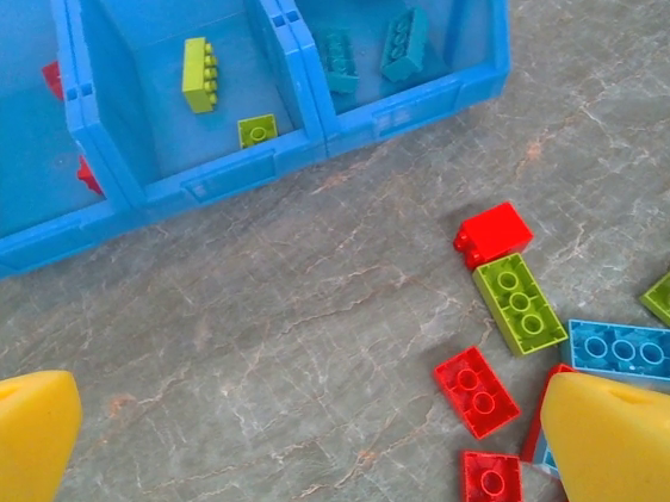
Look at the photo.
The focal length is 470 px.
Suppose wrapping paper unrolled sideways across the frame reached the red brick near column 476, row 390 first and the light blue brick near column 627, row 351 second. Which edge, left or right, did it start at? Answer in JSON.
Answer:
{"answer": "left"}
Would sliding the light blue brick near column 627, row 351 rightward in the image start closing the horizontal gap to the red brick near column 476, row 390? Answer in JSON.
Answer:
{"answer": "no"}
To push the long lime green brick near column 200, row 74 out of the shot without it ever being centred, should the camera turn right or left? Answer in JSON.
Answer:
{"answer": "right"}
Which side of the image has the long lime green brick near column 200, row 74 in it, right or left? Answer in JSON.
Answer:
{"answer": "left"}
